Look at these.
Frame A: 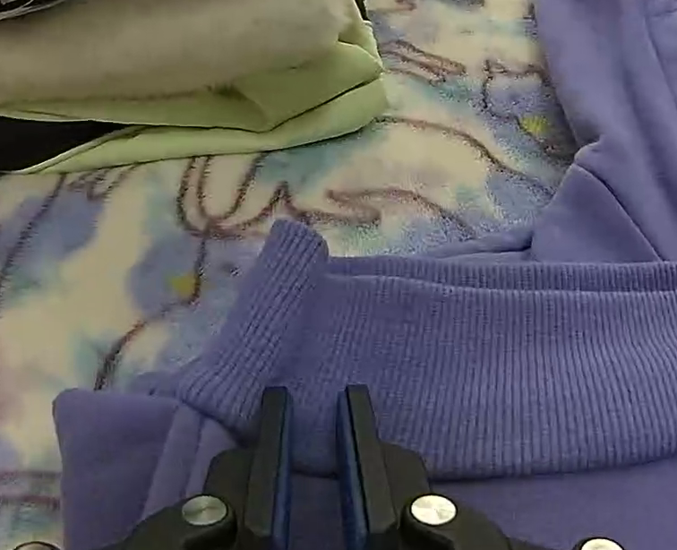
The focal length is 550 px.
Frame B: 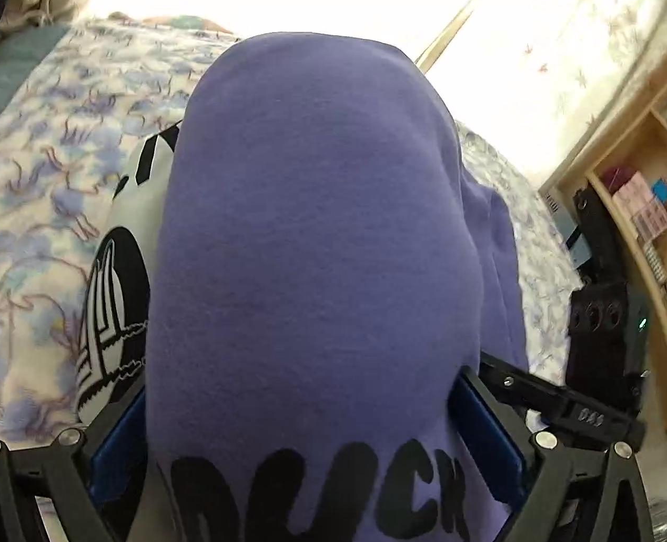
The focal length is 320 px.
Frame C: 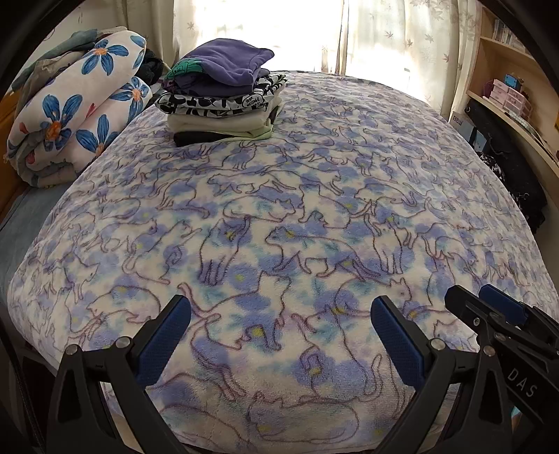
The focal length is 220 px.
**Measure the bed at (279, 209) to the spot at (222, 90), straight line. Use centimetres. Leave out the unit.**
33.5

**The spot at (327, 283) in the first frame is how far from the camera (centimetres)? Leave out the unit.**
13.8

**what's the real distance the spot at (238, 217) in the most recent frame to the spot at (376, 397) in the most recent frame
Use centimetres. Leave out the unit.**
30.8

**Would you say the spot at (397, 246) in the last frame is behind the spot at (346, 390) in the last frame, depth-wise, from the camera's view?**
yes

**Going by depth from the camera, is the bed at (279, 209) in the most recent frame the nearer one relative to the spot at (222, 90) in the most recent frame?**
yes

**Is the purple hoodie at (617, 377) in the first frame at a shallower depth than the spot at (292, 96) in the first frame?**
yes

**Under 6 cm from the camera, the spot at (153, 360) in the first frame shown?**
no

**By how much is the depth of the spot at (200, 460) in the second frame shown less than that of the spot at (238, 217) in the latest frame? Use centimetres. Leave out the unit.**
27.1

